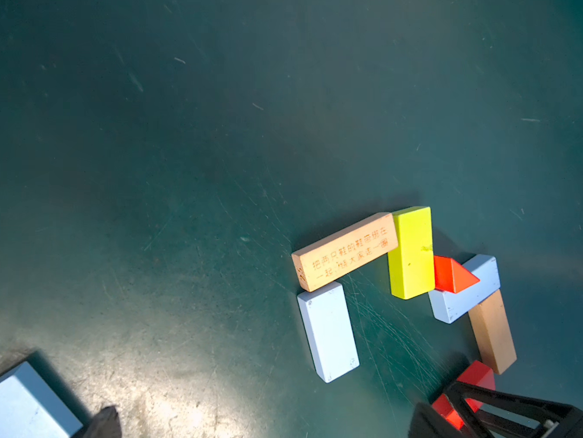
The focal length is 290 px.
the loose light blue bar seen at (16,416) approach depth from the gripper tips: 1.1 in
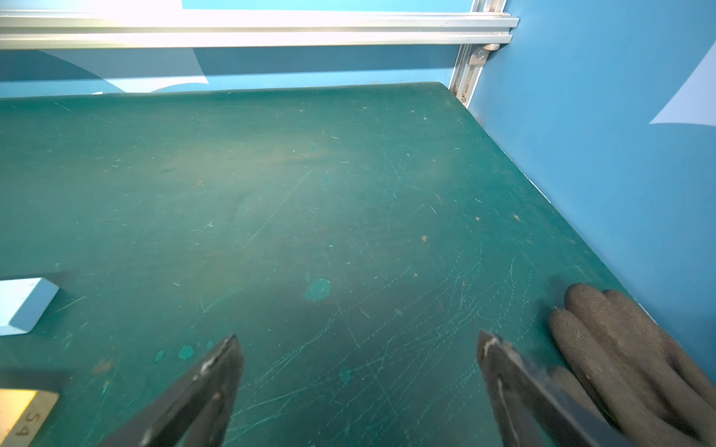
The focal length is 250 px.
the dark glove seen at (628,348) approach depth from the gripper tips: 1.8 in
